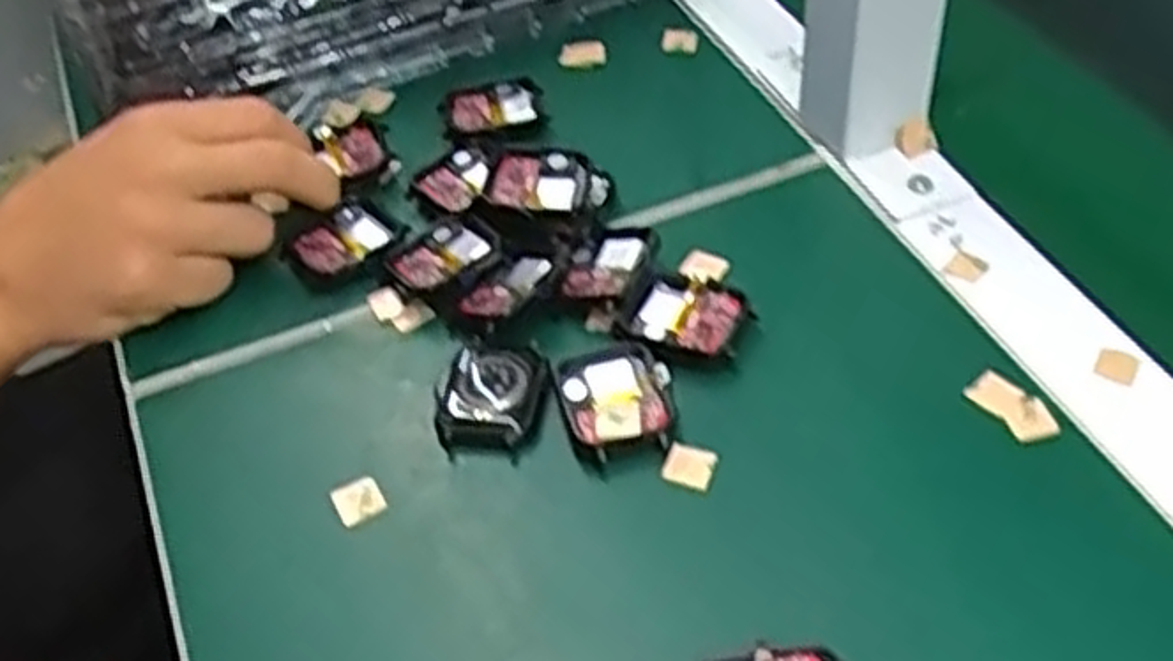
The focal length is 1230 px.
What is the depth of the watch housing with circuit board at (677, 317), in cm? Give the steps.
Endpoints: (625, 312), (733, 357)
True size ≈ 4.4 cm
Apparent size = √((733 - 625)² + (357 - 312)²) = 117 px
Distance = focal length × true size / apparent size = 1230 × 4.4 / 117 = 46.3 cm
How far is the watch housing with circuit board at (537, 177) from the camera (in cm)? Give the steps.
Endpoints: (484, 191), (588, 190)
True size ≈ 4.3 cm
Apparent size = √((588 - 484)² + (191 - 190)²) = 104 px
Distance = focal length × true size / apparent size = 1230 × 4.3 / 104 = 50.9 cm
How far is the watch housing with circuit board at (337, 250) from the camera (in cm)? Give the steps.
Endpoints: (301, 280), (377, 206)
True size ≈ 4.4 cm
Apparent size = √((377 - 301)² + (280 - 206)²) = 106 px
Distance = focal length × true size / apparent size = 1230 × 4.4 / 106 = 51.1 cm
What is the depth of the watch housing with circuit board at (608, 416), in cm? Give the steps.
Endpoints: (626, 341), (662, 454)
True size ≈ 4.2 cm
Apparent size = √((662 - 626)² + (454 - 341)²) = 119 px
Distance = focal length × true size / apparent size = 1230 × 4.2 / 119 = 43.4 cm
